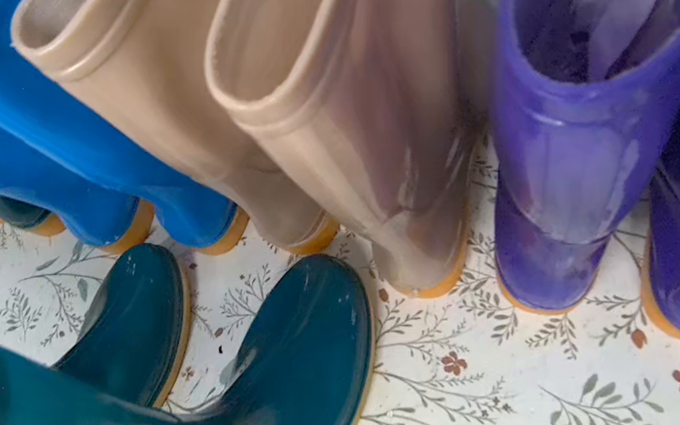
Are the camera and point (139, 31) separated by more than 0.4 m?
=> No
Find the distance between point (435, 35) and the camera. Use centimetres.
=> 25 cm
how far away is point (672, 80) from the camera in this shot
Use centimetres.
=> 13 cm
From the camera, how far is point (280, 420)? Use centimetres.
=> 33 cm
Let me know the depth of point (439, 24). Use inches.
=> 10 in
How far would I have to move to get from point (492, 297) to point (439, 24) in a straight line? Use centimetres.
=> 19 cm
